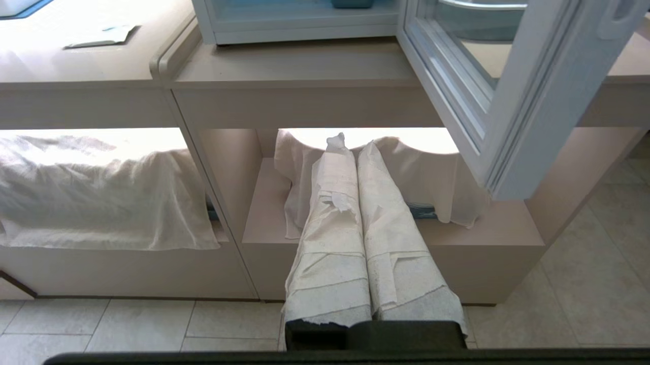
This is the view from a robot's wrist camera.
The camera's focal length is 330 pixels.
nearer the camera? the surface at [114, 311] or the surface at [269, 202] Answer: surface at [269, 202]
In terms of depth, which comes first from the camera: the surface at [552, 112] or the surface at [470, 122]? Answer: surface at [552, 112]
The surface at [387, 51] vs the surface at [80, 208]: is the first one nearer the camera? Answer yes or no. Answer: Yes.
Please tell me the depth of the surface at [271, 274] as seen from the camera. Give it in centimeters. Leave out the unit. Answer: 102.7
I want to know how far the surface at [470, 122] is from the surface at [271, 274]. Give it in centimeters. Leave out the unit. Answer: 83.3
